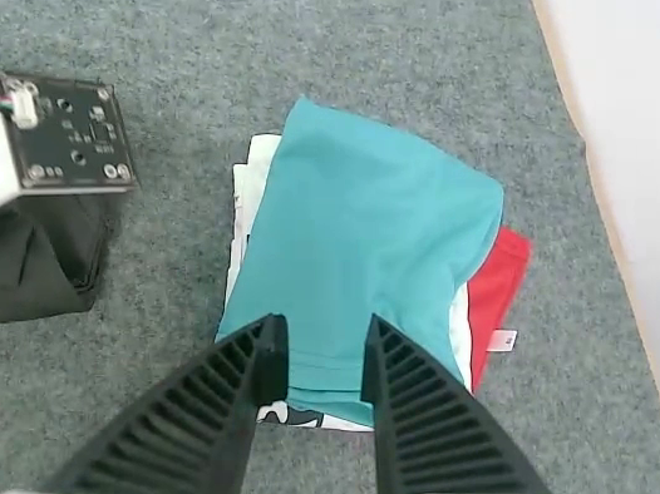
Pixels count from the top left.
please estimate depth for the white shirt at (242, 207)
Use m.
0.332

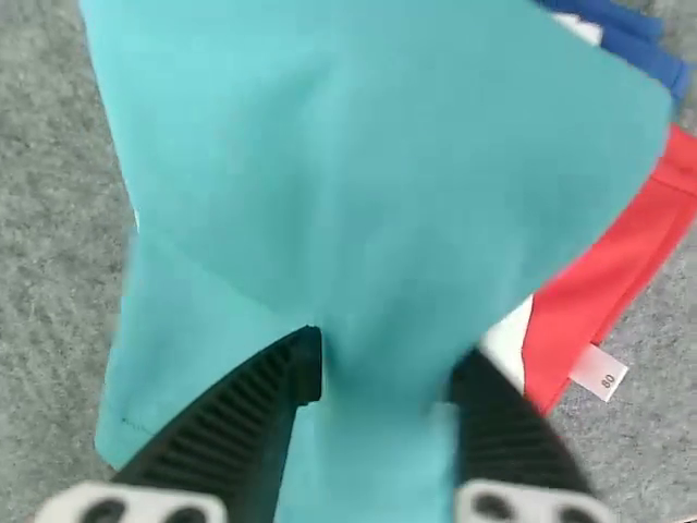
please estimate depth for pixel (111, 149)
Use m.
0.184

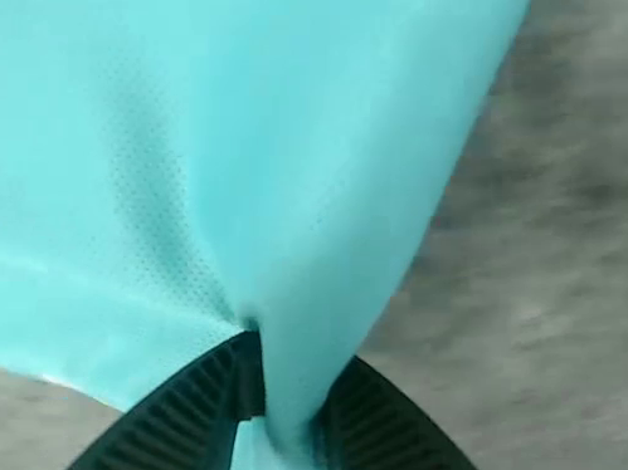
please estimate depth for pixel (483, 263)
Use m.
0.159

